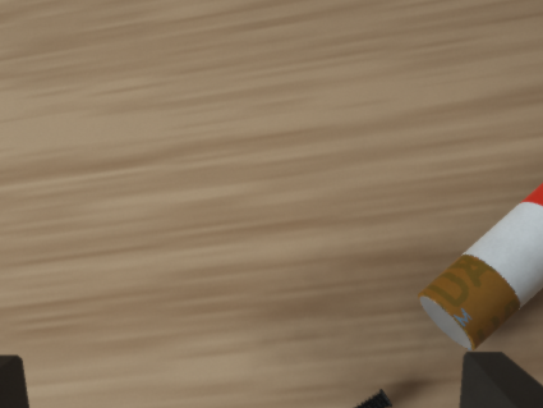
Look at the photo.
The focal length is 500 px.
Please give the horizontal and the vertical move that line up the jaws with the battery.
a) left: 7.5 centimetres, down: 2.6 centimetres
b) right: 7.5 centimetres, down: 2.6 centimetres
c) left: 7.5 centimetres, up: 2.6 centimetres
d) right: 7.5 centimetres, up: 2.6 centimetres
d)

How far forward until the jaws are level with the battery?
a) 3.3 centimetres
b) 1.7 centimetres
a)

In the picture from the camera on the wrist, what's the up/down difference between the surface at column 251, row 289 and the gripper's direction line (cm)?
Up: 0.5 centimetres

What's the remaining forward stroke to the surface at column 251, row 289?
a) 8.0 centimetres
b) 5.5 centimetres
b)

